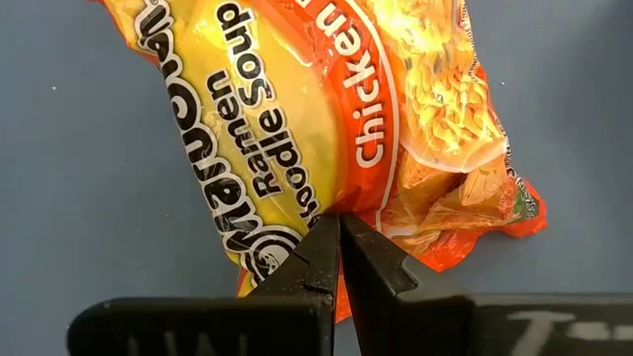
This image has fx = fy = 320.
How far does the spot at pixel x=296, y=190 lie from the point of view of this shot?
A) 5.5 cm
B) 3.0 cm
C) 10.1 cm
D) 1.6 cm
C
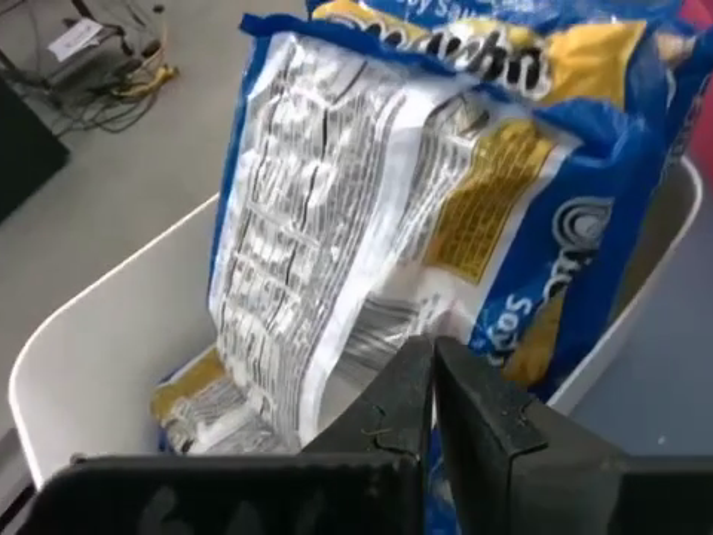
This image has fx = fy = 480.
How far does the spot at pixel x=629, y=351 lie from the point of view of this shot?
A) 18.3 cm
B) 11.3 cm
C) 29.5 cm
A
